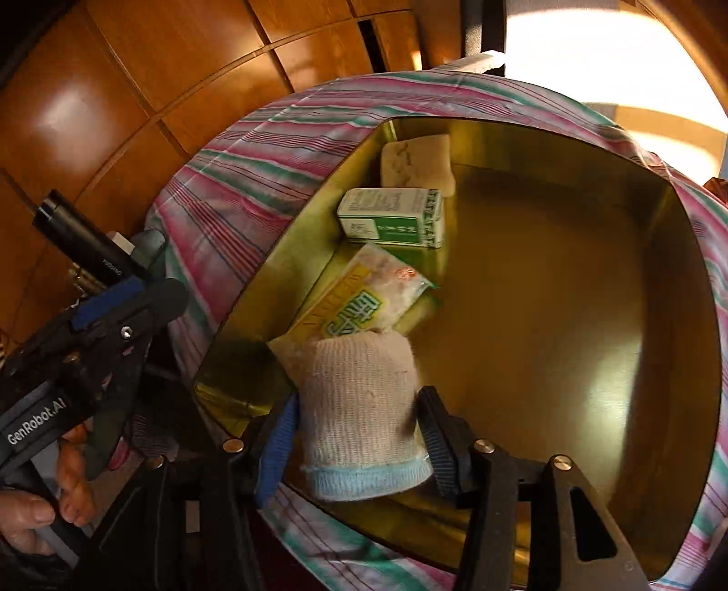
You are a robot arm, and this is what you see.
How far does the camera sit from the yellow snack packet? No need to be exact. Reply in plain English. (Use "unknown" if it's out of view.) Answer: The distance between the camera and the yellow snack packet comes out to 15 cm.
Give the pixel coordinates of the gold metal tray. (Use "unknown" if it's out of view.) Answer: (569, 282)
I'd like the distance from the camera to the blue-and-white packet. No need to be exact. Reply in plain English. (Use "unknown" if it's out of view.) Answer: unknown
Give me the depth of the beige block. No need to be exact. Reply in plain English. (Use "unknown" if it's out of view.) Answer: From where the picture was taken, the beige block is about 20 cm away.
